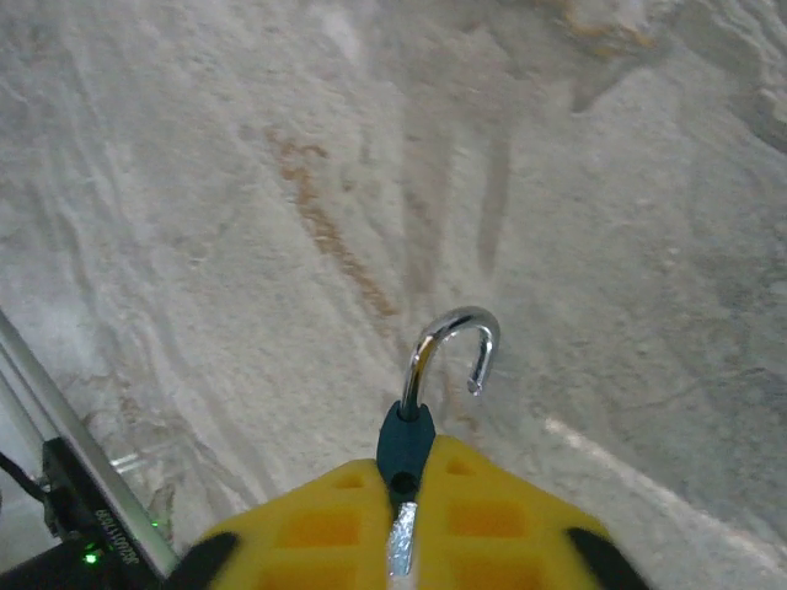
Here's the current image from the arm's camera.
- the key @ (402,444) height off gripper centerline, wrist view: up by 7 mm
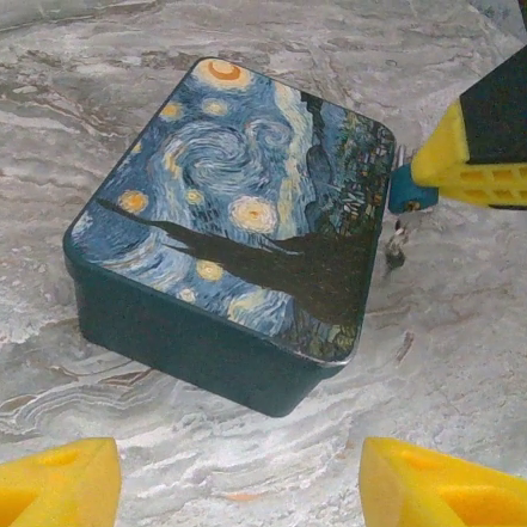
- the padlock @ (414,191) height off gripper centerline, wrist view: up by 13 mm
